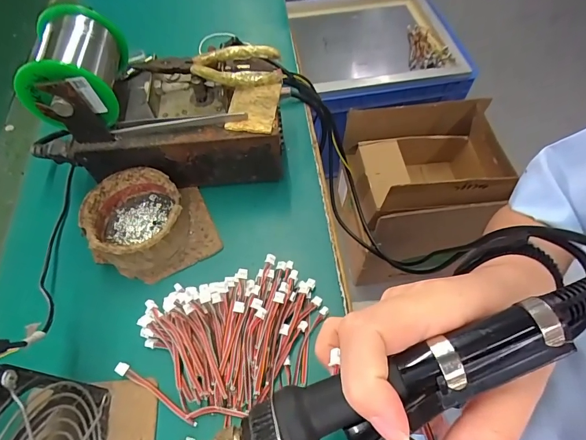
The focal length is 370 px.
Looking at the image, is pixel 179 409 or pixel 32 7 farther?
pixel 32 7

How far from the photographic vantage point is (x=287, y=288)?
300 millimetres

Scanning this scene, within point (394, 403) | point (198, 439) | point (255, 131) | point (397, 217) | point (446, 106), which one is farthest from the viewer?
point (446, 106)

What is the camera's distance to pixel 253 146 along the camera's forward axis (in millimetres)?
329

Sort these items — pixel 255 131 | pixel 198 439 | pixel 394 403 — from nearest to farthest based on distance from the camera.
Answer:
pixel 394 403 → pixel 198 439 → pixel 255 131

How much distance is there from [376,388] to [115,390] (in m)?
0.24

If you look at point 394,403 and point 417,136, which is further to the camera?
point 417,136

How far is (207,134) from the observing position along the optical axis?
322mm

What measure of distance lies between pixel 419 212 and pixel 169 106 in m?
0.59

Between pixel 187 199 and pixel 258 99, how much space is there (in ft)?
0.39

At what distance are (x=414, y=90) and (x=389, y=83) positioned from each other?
0.278 feet

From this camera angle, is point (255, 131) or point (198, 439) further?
point (255, 131)

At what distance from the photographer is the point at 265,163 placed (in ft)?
1.16

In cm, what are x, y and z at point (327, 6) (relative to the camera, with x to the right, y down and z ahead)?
(10.9, -67.2, 116.6)

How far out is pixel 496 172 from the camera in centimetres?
82.0

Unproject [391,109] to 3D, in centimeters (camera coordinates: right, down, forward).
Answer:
(25.1, -28.0, 93.9)

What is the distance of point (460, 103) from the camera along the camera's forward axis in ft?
3.13

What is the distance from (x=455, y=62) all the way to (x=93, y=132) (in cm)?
103.1

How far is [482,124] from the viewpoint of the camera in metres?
0.93

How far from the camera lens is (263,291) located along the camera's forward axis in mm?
309

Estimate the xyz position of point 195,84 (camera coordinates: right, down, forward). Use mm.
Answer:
(-85, -118, 324)

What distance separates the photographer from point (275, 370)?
0.28m

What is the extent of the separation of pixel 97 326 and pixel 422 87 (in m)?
1.00
